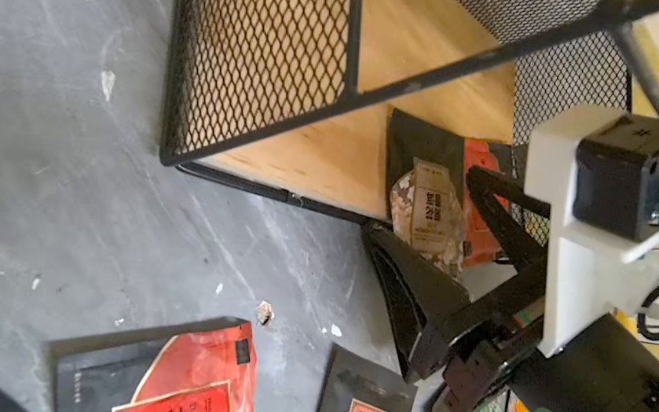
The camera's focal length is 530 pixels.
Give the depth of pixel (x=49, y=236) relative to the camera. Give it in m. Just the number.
0.170
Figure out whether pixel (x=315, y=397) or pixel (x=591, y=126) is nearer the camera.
pixel (x=591, y=126)
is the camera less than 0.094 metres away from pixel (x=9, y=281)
Nope
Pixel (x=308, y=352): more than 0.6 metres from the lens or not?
Nope
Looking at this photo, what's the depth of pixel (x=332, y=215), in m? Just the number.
0.277
